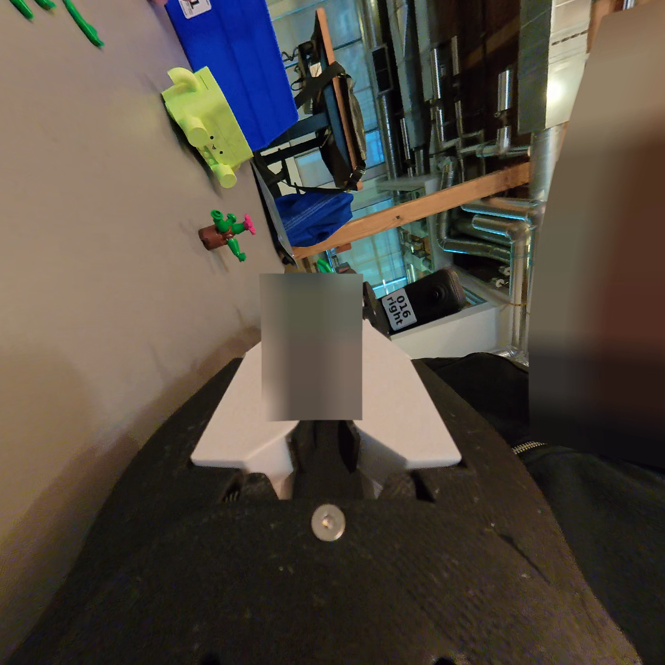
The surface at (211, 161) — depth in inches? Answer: 9.8
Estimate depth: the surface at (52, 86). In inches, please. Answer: 4.3
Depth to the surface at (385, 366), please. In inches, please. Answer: 3.6
